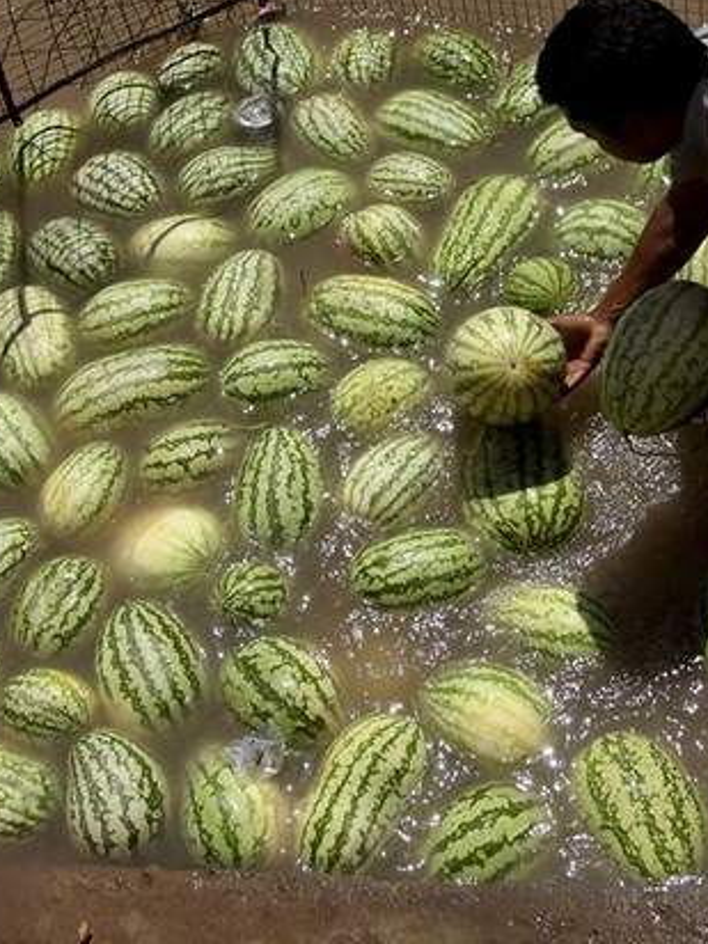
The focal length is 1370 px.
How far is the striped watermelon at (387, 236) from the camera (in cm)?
456.6
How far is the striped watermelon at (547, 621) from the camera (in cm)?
360.4
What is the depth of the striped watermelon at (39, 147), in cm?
522.3
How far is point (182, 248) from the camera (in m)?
4.730
